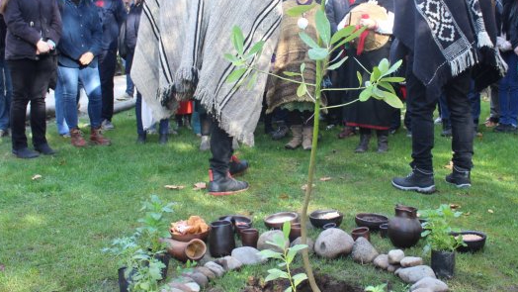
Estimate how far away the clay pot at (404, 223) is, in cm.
325.0
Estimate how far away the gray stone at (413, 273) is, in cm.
284.0
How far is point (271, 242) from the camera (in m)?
3.20
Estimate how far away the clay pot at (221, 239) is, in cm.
317.2
